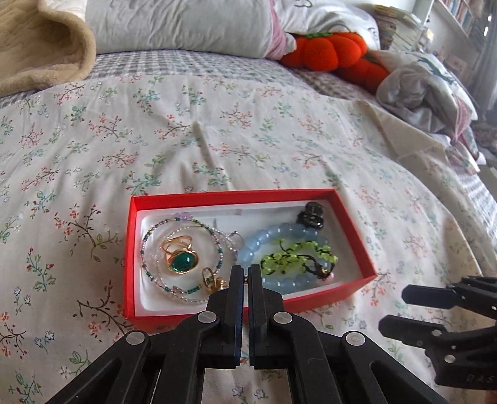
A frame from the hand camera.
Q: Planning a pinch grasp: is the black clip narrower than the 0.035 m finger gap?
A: Yes.
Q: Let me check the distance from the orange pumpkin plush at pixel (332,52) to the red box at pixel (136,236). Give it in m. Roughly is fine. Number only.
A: 0.80
